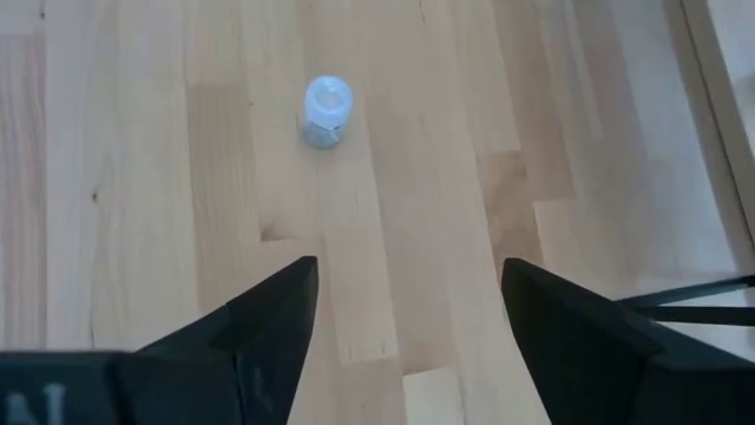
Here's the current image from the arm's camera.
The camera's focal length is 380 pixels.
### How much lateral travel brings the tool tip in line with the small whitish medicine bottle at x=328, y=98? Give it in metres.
0.045 m to the left.

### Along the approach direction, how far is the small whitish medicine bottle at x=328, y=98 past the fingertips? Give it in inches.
Around 6.9 in forward.

